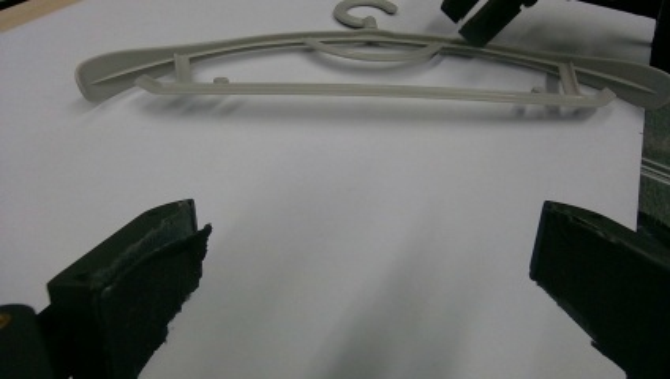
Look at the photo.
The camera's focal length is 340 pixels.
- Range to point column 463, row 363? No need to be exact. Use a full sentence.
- Point column 463, row 363 sits 6 inches from the camera.
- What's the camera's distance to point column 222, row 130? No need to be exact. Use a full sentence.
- Relative to the camera, point column 222, row 130 sits at a depth of 10 inches.
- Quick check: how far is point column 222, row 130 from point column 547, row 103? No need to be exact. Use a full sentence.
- The distance from point column 222, row 130 to point column 547, row 103 is 10 inches.
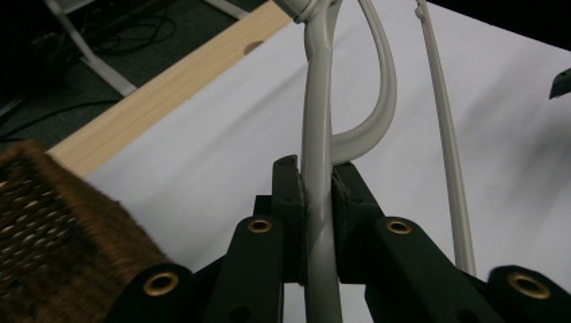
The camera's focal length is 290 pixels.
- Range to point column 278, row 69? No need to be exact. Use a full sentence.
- Point column 278, row 69 sits 17 inches from the camera.
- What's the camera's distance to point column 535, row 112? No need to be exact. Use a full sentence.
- Relative to the camera, point column 535, row 112 sits at a depth of 14 inches.
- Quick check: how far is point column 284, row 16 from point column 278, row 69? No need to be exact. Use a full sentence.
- The distance from point column 284, row 16 to point column 278, row 69 is 6 inches.
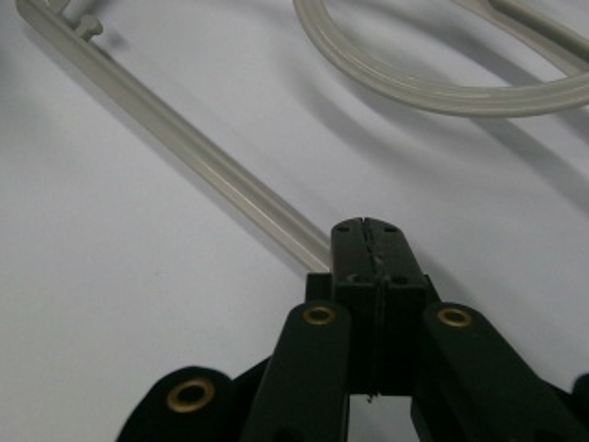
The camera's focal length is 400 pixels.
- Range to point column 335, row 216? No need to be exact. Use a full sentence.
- Point column 335, row 216 sits 5 inches from the camera.
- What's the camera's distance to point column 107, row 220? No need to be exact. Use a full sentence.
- Relative to the camera, point column 107, row 220 sits at a depth of 6 inches.
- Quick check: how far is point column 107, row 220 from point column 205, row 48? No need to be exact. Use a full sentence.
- The distance from point column 107, row 220 to point column 205, row 48 is 3 inches.
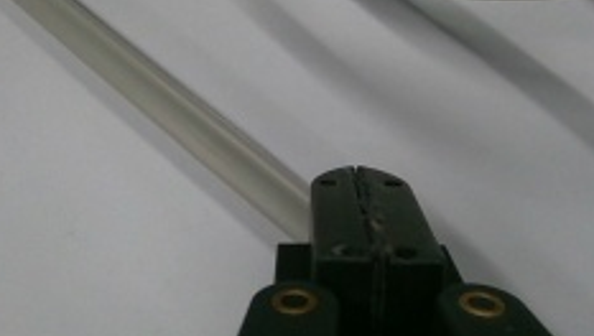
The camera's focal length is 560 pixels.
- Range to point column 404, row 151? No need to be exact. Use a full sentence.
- Point column 404, row 151 sits 5 inches from the camera.
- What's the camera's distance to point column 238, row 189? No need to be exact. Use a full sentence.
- Relative to the camera, point column 238, row 189 sits at a depth of 5 inches.
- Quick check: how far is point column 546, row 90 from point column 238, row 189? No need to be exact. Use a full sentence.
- The distance from point column 546, row 90 to point column 238, row 189 is 3 inches.
